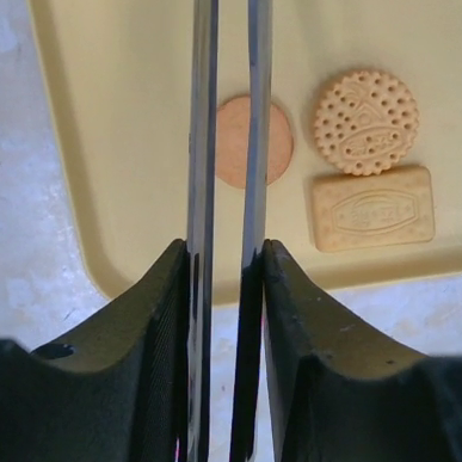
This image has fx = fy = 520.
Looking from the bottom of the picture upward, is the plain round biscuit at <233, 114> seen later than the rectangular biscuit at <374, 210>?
Yes.

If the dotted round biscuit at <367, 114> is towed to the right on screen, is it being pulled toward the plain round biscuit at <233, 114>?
No.

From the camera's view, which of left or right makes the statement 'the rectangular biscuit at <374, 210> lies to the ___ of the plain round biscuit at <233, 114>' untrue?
Left.

